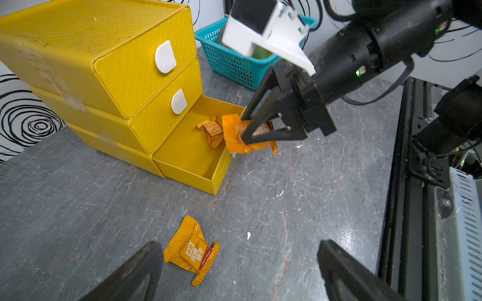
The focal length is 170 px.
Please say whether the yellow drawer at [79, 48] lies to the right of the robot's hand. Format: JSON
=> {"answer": false}
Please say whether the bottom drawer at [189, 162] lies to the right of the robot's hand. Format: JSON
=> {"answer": false}
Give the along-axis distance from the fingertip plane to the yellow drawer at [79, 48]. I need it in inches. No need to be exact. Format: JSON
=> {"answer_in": 6}
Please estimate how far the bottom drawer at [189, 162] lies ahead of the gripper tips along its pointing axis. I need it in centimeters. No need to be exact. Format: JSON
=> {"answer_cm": 25}
